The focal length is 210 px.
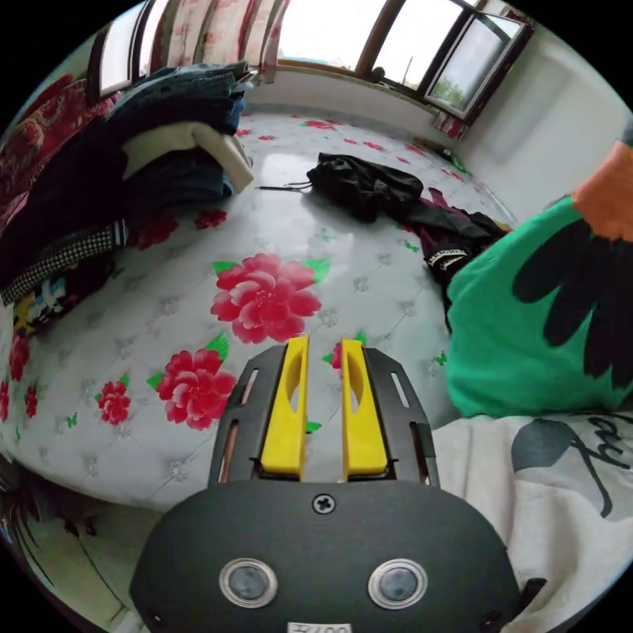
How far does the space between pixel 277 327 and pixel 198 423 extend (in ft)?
0.707

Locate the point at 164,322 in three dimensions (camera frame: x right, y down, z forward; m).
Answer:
(-0.291, 0.003, 0.345)

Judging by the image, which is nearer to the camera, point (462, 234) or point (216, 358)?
point (216, 358)

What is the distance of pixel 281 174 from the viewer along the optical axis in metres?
0.644

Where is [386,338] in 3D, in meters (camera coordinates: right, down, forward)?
(0.143, 0.043, 0.412)

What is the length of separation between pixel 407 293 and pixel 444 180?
1.171 m

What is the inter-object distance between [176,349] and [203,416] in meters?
0.129

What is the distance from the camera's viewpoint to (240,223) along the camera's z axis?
49.6cm

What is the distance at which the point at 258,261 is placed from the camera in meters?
0.445

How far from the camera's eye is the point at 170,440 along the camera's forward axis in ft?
0.834

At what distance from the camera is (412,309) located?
1.521 feet

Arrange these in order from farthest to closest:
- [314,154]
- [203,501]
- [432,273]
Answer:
[314,154] > [432,273] > [203,501]

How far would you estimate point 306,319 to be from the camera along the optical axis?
15.68 inches

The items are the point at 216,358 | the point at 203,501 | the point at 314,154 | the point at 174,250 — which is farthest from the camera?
the point at 314,154

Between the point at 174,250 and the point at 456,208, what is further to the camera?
the point at 456,208

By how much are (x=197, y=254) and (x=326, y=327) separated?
33.4 cm

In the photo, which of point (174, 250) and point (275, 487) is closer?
point (275, 487)

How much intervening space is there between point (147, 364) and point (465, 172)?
8.085ft

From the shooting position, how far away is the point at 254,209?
20.93 inches

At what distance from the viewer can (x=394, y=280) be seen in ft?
1.621

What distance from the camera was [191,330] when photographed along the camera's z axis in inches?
13.71

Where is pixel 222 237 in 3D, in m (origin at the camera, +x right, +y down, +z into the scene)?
(-0.226, -0.193, 0.465)

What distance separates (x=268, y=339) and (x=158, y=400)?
8.91 inches
